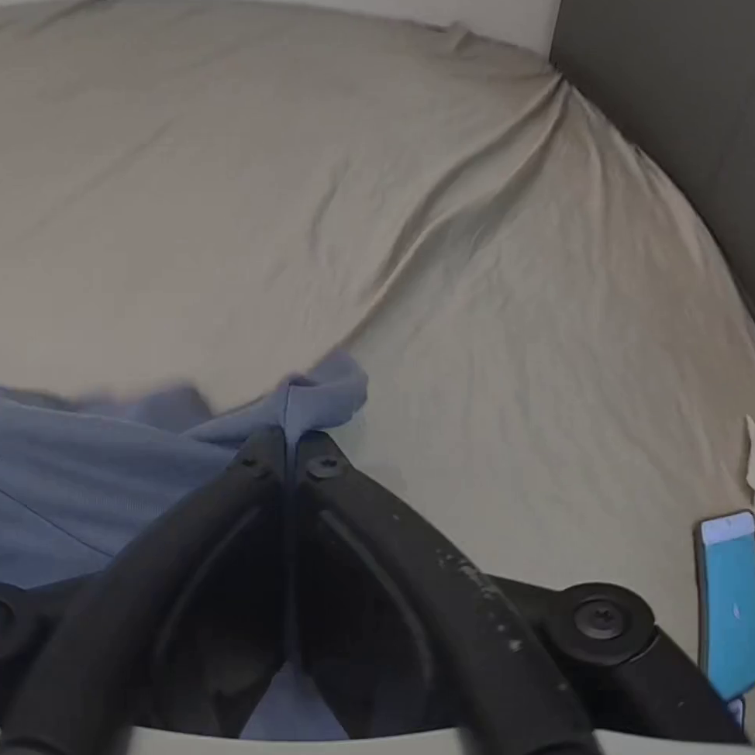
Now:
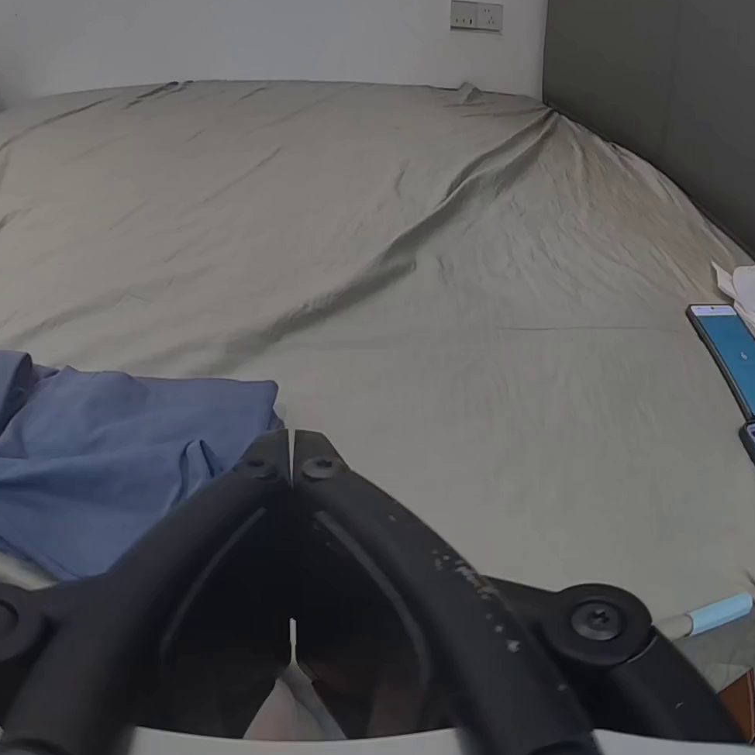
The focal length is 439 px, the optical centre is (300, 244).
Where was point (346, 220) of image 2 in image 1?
[207, 307]
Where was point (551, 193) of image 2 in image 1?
[555, 251]
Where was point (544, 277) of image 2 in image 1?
[508, 477]
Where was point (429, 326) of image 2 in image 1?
hidden
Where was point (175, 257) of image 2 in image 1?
out of view
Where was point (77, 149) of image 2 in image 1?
out of view
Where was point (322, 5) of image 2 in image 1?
out of view
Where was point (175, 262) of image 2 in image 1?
out of view
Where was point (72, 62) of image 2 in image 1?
out of view
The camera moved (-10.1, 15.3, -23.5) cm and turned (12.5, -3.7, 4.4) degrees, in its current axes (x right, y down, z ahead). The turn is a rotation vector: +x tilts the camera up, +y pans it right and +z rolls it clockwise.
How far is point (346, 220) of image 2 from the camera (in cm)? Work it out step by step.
Match in image 1: (207, 307)
Lens distortion: small
Without the rotation = (207, 307) rotated by (-12.5, 3.7, -4.4) degrees = (241, 415)
Disparity in y = 415 − 220 = 195 px
Pixels from centre = 415 − 244 = 171 px
Depth = (focal length × move down − pixels from centre × move ahead) ÷ disparity = (439 × 15.3 − 171 × (-23.5)) ÷ 195 = (6716.7 − (-4018.5)) ÷ 195 = 10735.2 ÷ 195 = 55.1 cm
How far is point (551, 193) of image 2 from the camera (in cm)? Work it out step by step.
Match in image 1: (555, 251)
Lens distortion: too large to triangulate
Depth ≈ 61.8 cm
